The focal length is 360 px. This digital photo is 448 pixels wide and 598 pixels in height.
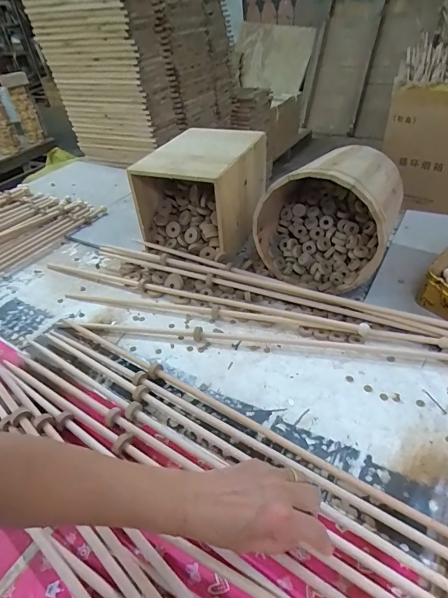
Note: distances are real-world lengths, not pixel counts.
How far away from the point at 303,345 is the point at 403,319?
16.3 centimetres

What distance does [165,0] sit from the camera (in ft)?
3.539

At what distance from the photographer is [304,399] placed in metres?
0.509

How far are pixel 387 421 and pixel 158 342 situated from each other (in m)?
0.369

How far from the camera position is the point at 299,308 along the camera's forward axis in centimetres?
64.6

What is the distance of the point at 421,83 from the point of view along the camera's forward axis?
1.625m

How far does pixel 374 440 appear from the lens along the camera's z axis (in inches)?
17.90

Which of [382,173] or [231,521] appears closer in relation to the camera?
[231,521]

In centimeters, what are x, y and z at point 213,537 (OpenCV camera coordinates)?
(-0.9, 21.2, 31.9)

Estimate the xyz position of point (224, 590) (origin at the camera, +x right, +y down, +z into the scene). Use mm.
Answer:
(0, 285, 353)

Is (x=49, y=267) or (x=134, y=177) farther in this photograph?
(x=49, y=267)

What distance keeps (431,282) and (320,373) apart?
0.234 meters

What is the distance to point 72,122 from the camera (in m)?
1.393

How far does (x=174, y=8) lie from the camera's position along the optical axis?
44.09 inches

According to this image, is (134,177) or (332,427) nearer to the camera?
(332,427)

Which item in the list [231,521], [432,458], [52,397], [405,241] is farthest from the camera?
[405,241]

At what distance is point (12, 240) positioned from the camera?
0.908m

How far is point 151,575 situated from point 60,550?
10.8 cm

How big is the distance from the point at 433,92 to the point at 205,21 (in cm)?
106.8

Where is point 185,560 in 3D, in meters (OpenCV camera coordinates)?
(-0.040, 0.272, 0.374)

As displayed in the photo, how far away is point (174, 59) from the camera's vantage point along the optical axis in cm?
117.8

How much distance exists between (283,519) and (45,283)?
2.296 feet

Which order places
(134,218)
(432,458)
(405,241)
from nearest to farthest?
1. (432,458)
2. (405,241)
3. (134,218)
